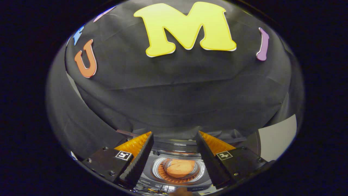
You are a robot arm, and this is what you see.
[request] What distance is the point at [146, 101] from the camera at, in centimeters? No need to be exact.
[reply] 57 centimeters
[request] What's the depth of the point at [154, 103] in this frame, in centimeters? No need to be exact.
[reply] 59 centimeters
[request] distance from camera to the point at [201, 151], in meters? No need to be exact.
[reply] 0.10 meters
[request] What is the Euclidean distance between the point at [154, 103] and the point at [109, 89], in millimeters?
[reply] 375 millimeters
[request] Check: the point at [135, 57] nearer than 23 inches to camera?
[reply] yes
